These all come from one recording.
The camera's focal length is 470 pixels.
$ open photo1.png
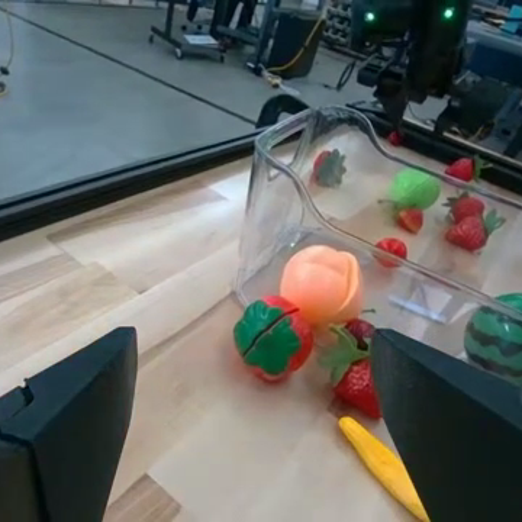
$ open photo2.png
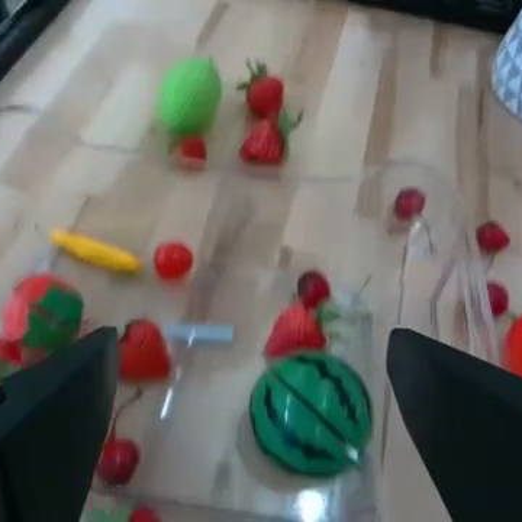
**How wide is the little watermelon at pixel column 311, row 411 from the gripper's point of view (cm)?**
5.8 centimeters

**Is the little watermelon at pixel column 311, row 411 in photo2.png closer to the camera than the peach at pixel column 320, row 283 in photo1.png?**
yes

